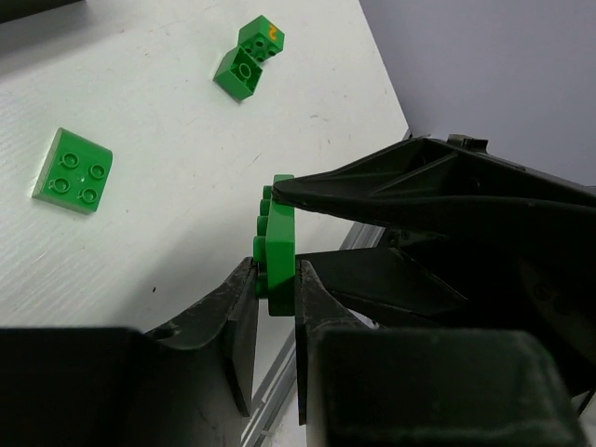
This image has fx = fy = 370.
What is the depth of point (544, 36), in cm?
51.4
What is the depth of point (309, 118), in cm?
42.6
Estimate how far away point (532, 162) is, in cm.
63.7
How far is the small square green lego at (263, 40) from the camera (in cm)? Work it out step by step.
Physical span: about 4.0 cm
Opposite edges: (245, 25), (277, 52)
Span in the image = sqrt((277 - 245)^2 + (52 - 25)^2) = 42 px
Distance from the camera = focal length * physical span / span in the image = 370 * 4.0 / 42 = 35.2 cm
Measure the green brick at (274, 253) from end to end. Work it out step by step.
Physical span: about 4.5 cm
Opposite edges: (274, 200), (274, 315)
Span in the image = 315 - 200 = 115 px
